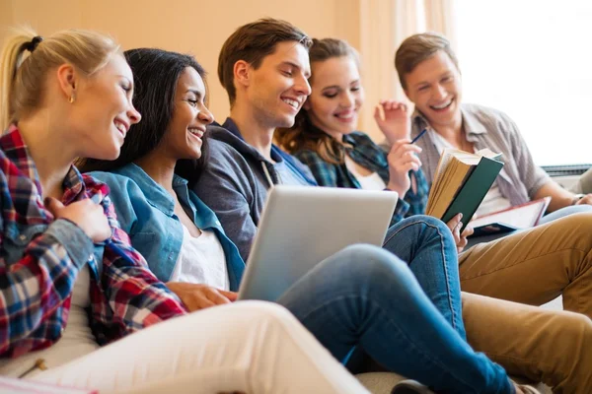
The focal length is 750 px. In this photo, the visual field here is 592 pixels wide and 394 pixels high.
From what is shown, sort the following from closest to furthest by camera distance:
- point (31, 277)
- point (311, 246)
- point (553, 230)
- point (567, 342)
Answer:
point (31, 277)
point (311, 246)
point (567, 342)
point (553, 230)

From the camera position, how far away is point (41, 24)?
10.6 ft

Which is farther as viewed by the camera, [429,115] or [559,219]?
[429,115]

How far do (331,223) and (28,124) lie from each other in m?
0.51

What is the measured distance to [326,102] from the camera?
2.33 m

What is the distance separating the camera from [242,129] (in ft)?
6.64

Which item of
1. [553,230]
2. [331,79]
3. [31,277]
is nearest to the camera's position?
[31,277]

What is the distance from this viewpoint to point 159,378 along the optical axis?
3.17ft

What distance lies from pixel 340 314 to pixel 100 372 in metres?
0.34

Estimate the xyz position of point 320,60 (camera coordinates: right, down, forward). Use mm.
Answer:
(76, -427, 2346)

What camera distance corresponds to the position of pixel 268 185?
6.32 ft

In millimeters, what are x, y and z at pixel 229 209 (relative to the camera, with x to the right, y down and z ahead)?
(-152, 28, 1718)

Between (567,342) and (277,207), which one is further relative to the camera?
(567,342)

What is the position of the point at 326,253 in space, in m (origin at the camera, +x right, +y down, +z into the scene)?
(0.05, 0.09, 1.24)

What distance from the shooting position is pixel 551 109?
3.25m

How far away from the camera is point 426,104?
2.56 m

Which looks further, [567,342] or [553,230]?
[553,230]

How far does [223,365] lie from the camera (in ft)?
3.17

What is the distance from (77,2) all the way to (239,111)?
5.06 feet

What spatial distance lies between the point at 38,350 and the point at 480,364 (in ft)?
2.17

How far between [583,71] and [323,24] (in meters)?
1.14

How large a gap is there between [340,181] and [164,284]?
3.66ft

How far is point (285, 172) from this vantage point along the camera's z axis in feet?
6.69
